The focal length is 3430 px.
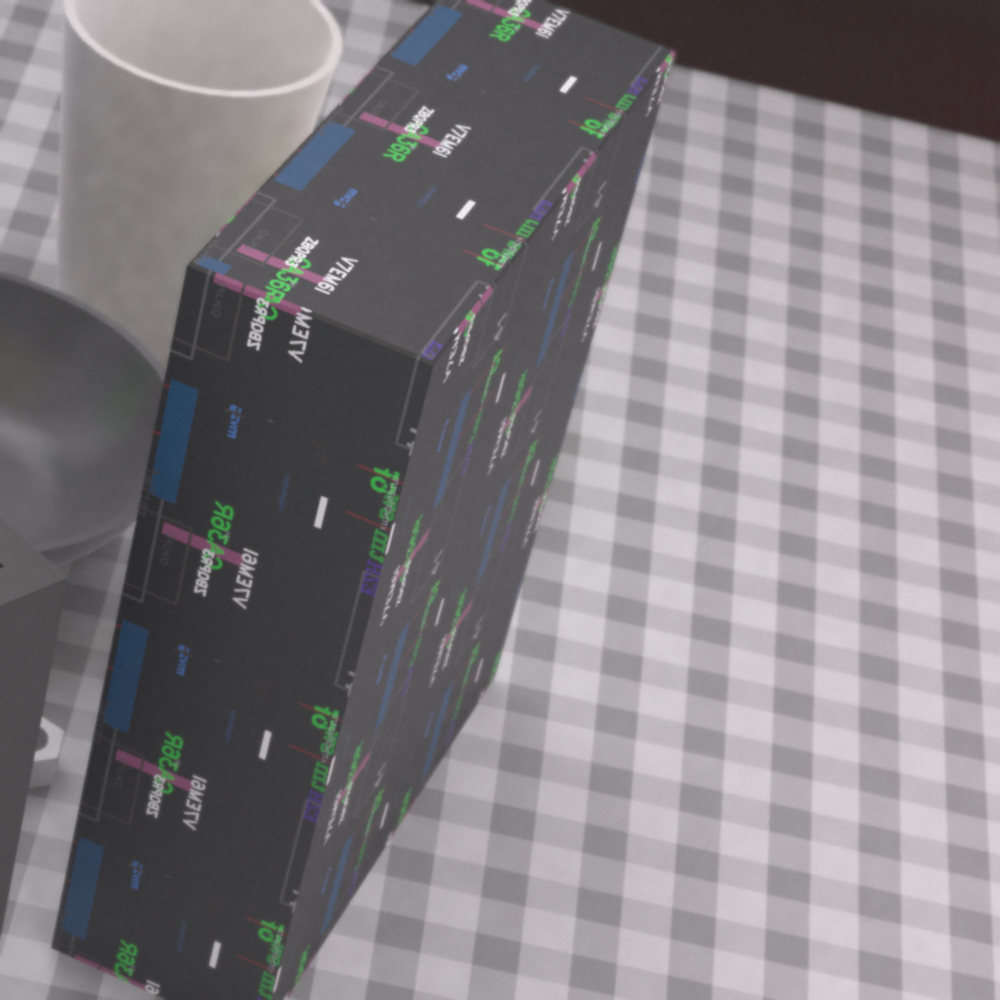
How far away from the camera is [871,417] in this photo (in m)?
1.169

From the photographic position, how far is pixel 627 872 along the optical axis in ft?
3.151

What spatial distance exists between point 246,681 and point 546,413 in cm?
14.0

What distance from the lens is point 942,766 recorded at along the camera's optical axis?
1.028 metres

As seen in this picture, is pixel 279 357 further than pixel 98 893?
No

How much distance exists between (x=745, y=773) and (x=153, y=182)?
0.256 m

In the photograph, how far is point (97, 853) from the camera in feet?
2.835

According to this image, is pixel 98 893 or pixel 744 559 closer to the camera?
pixel 98 893

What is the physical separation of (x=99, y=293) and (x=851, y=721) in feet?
0.898

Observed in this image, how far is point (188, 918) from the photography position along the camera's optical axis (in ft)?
2.836

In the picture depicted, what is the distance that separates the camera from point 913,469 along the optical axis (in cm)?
115.0

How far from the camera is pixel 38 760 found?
3.047 feet

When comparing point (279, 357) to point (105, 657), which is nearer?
point (279, 357)

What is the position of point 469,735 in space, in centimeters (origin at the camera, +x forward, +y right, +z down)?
(99.2, -0.9, 6.8)

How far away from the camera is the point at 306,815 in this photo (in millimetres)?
832

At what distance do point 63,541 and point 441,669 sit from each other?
11.9 centimetres

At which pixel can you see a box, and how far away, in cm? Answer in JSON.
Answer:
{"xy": [348, 489], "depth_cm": 77.7}

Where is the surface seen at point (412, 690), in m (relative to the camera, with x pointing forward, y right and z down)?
(0.888, -0.023, 0.049)
